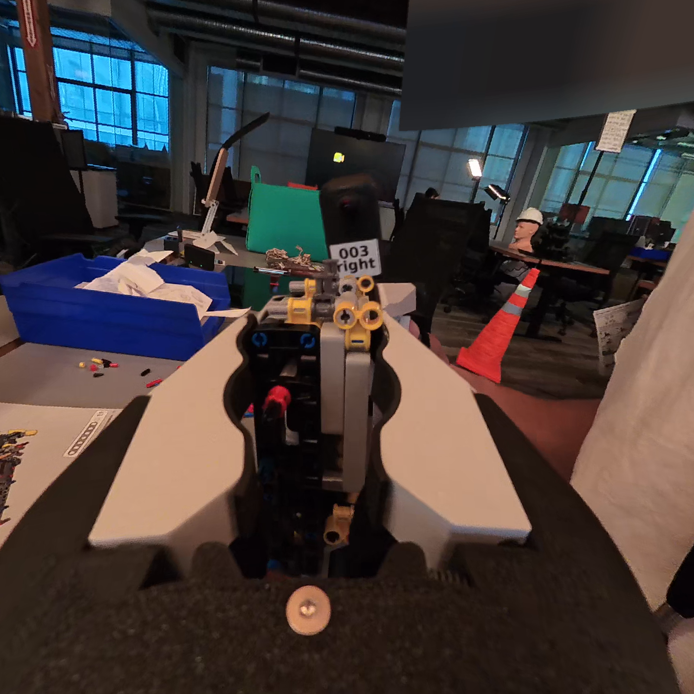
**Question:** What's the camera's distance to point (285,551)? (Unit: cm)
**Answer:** 14.3 centimetres

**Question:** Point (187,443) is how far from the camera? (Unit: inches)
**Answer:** 3.0 inches

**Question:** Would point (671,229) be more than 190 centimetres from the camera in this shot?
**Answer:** yes

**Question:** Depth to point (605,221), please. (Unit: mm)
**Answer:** 4965 millimetres

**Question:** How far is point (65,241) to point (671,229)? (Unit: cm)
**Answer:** 598.4 centimetres

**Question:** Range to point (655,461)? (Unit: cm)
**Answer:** 23.2 centimetres

